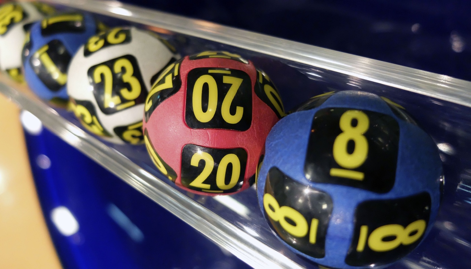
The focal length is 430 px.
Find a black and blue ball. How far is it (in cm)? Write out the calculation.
Pixel: (55, 51)
Opposite edges: (35, 93), (75, 12)
Span in pixels = √((75 − 35)² + (93 − 12)²) = 90 px
Physical span ≈ 4.5 cm
Distance from the camera = focal length × physical span / span in pixels = 430 × 4.5 / 90 = 21.5 cm
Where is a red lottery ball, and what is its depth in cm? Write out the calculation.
Pixel: (210, 122)
Opposite edges: (188, 190), (233, 54)
Span in pixels = √((233 − 188)² + (190 − 54)²) = 143 px
Physical span ≈ 5.3 cm
Distance from the camera = focal length × physical span / span in pixels = 430 × 5.3 / 143 = 15.9 cm
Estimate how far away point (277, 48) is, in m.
0.183
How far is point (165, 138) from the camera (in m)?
0.162
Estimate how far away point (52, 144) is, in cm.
27.5
